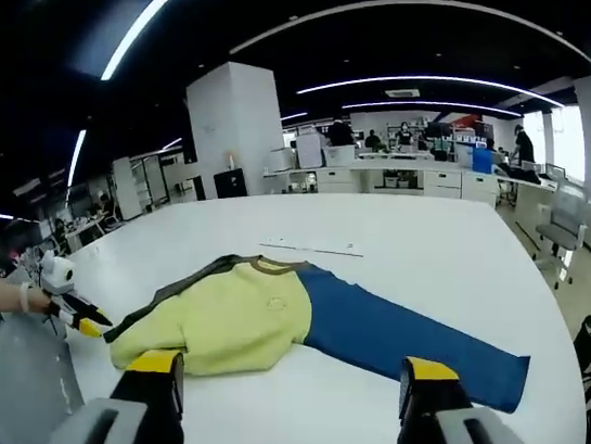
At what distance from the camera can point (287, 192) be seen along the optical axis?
10.891 ft

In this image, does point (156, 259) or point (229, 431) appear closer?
point (229, 431)

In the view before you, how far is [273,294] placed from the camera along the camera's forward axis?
0.384 m

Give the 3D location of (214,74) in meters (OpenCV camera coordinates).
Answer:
(-1.129, -2.173, 2.654)

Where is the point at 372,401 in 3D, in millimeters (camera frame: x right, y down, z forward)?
(83, 183, 174)

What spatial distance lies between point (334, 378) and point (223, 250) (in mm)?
493

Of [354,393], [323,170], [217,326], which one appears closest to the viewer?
[354,393]

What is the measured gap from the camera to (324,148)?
2376 millimetres

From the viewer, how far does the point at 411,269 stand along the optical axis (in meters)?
0.395

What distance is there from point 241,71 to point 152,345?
11.215 ft

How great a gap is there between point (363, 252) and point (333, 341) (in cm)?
26.4

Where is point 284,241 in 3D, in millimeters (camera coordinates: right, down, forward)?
(-29, 53, 618)

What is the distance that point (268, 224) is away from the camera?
79.0 centimetres

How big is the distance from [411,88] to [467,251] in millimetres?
5877

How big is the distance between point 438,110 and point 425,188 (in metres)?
4.604

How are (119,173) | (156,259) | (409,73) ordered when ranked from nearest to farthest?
1. (156,259)
2. (409,73)
3. (119,173)

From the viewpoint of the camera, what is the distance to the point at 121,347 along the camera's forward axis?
234 mm

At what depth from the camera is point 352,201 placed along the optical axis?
926 mm

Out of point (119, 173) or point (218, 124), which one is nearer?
point (218, 124)

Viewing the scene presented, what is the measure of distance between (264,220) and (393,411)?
744 mm

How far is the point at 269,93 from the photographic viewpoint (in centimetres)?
316.0

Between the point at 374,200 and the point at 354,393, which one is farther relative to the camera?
the point at 374,200

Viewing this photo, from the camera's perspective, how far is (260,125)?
3042 mm
